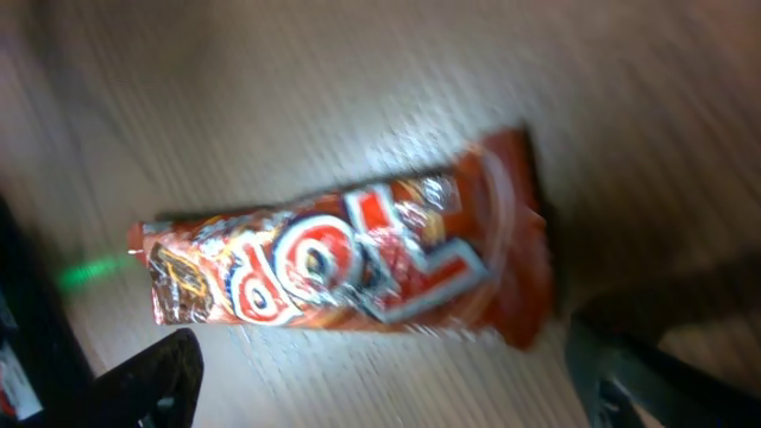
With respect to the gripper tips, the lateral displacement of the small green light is 18 cm left.
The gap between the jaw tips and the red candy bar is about 2 cm.
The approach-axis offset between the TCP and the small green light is 12 cm.
